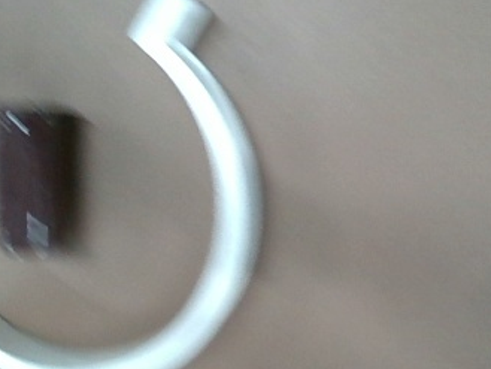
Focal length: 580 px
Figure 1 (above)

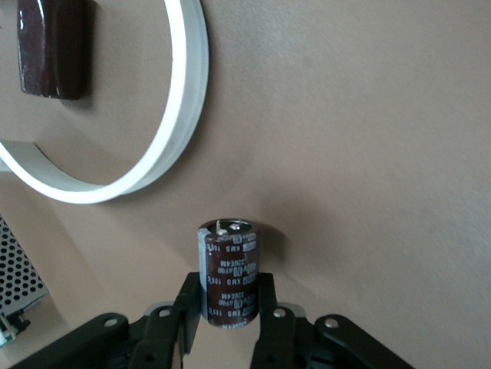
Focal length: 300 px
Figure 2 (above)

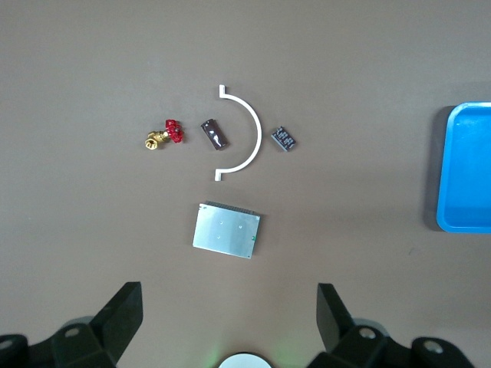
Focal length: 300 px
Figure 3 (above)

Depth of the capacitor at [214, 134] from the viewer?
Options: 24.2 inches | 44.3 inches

24.2 inches

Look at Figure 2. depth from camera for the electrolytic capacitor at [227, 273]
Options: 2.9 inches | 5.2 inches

5.2 inches

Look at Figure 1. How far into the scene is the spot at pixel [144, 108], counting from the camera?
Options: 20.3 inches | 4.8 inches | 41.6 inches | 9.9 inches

9.9 inches

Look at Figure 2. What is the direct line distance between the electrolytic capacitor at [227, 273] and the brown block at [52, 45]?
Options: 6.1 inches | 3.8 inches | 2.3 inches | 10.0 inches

6.1 inches

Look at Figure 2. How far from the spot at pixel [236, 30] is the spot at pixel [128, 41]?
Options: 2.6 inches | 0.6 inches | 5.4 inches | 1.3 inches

2.6 inches

